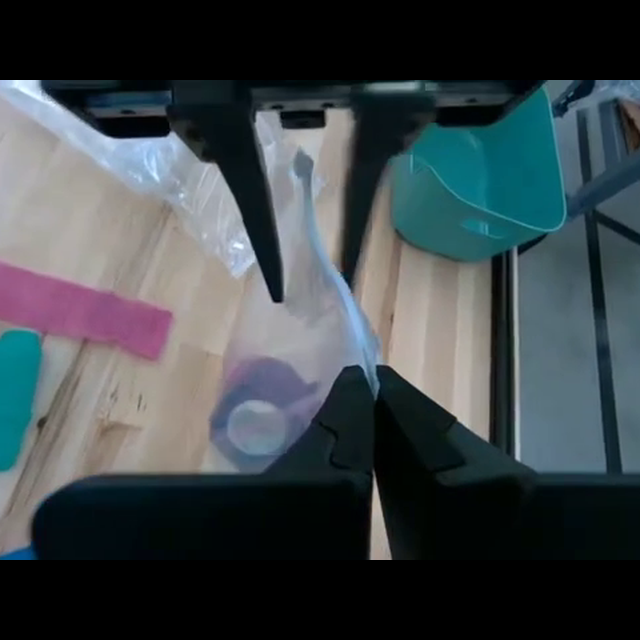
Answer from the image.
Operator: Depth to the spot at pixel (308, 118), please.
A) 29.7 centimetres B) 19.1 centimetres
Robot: B
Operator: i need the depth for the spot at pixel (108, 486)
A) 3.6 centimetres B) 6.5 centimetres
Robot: A
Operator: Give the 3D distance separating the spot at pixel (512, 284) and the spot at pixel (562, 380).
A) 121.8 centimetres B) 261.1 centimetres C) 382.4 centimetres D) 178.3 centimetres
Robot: A
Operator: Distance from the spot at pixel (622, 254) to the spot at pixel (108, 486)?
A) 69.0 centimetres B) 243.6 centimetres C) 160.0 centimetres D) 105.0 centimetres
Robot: B
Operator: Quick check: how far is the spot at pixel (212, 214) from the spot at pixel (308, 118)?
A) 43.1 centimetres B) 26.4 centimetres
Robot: B
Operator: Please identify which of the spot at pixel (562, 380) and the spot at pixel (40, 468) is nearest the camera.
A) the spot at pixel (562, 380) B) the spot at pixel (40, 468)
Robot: B
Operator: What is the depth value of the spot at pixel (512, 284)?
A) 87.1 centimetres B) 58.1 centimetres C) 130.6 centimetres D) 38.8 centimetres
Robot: B
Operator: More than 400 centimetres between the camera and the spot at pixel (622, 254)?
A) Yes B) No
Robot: B
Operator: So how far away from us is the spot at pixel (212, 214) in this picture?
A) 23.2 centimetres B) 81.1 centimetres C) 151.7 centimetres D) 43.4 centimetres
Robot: D
